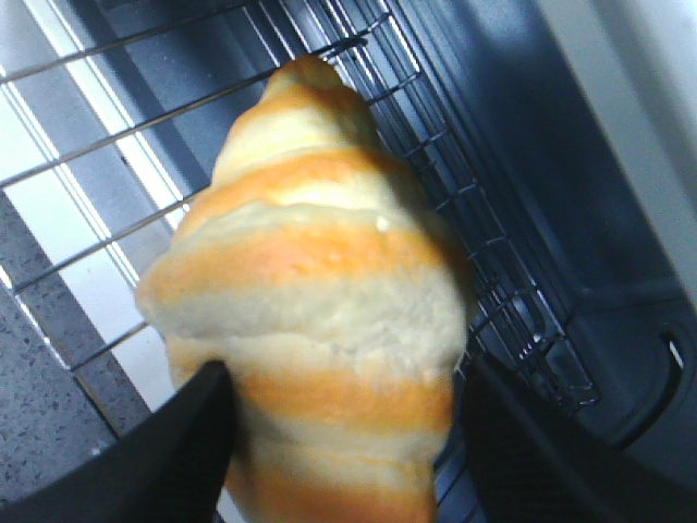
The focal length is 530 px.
### Estimate how far the bread @ (310, 272) sits to the left or right of the gripper tips. Use centimetres. Reply in plain English.
About 0.9 centimetres to the left, I think.

### what is distance of the bread @ (310, 272) to the camera
Use centimetres. Reply in plain English.
The bread @ (310, 272) sits about 10.2 centimetres away.

